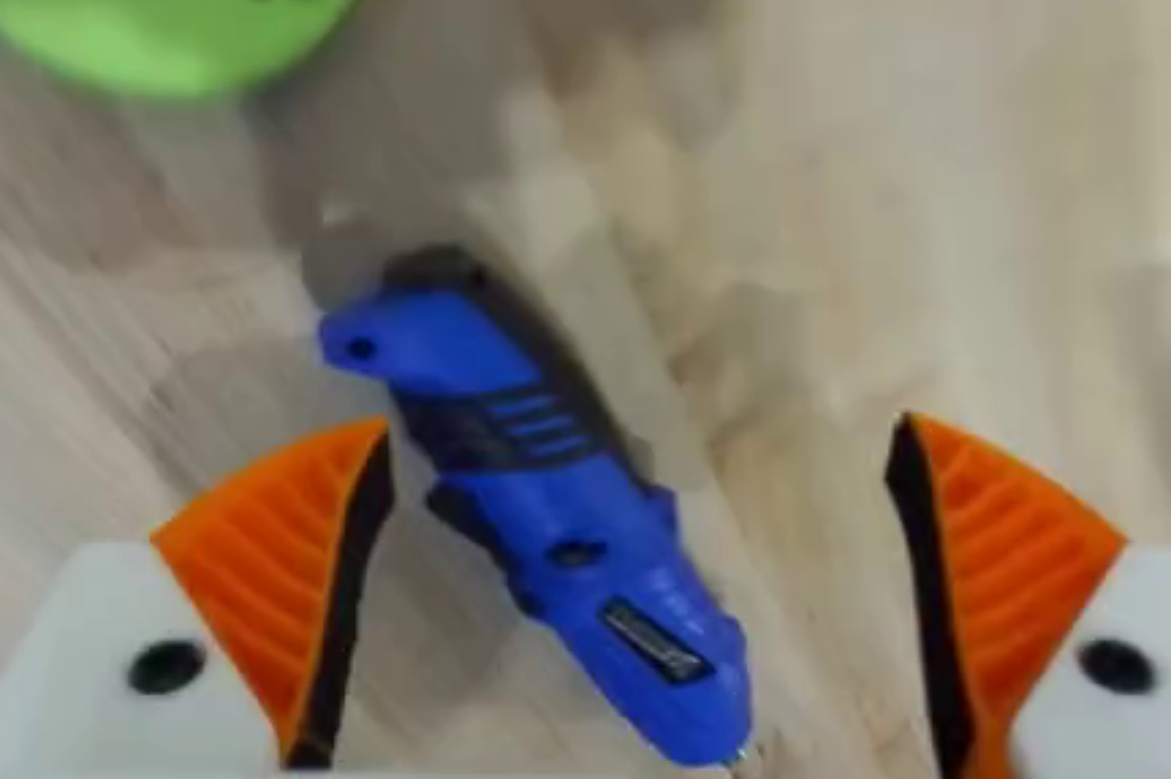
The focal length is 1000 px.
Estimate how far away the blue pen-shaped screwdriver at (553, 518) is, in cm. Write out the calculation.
Actual size ≈ 4.8 cm
Opposite edges: (494, 561), (633, 461)
Size in pixels = sqrt((633 - 494)^2 + (561 - 461)^2) = 171 px
Distance from the camera = focal length * actual size / size in pixels = 1000 * 4.8 / 171 = 28.1 cm
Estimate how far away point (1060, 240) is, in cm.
34.7
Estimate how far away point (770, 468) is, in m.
0.343
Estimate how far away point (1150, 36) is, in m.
0.322
